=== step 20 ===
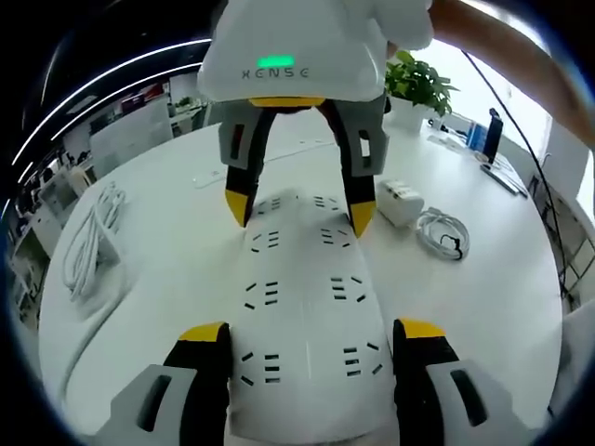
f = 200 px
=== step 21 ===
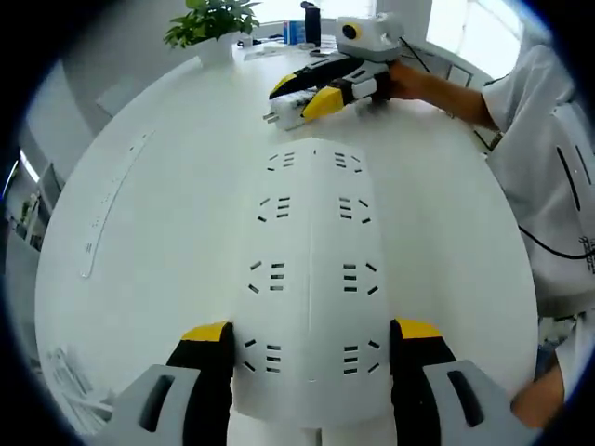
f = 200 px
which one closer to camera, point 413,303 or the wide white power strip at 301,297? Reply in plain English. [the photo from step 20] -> That would be the wide white power strip at 301,297.
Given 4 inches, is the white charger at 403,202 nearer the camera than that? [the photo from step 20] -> nope
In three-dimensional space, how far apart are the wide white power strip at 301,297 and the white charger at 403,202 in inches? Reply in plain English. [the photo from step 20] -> roughly 5.6 inches
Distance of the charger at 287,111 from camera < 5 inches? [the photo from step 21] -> nope
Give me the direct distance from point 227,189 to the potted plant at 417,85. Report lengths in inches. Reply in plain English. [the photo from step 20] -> About 29.8 inches.
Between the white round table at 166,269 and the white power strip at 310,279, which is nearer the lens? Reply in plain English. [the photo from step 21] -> Looks like the white power strip.
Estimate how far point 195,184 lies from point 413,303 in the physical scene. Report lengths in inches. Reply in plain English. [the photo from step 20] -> Somewhere around 13.3 inches.
